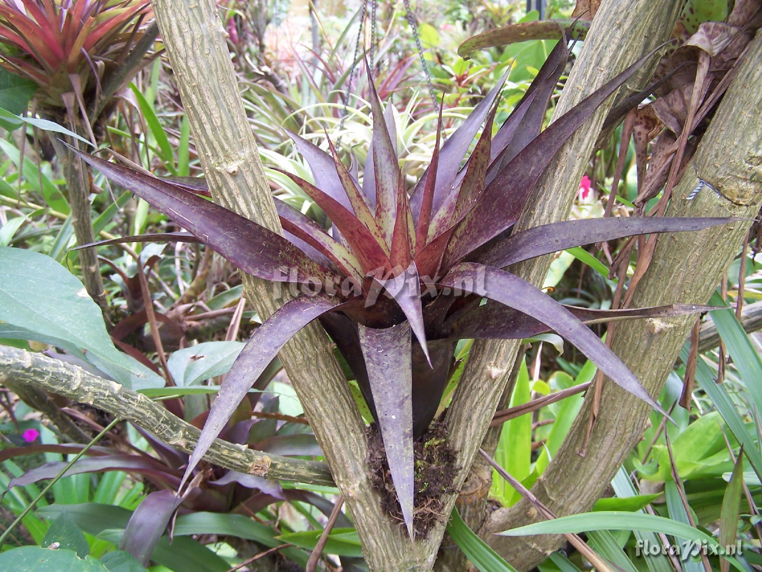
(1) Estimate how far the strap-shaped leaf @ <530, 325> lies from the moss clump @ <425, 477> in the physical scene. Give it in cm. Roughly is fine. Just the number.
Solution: 19
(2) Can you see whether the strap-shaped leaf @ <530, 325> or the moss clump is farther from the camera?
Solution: moss clump
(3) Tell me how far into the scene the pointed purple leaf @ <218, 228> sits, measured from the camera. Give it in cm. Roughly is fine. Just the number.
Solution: 47
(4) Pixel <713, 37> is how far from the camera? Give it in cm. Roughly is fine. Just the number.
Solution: 53
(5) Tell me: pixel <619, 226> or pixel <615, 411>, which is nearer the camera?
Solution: pixel <619, 226>
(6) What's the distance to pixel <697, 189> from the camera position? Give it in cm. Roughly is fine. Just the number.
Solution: 54
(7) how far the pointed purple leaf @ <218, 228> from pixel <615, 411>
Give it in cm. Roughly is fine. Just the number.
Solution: 43
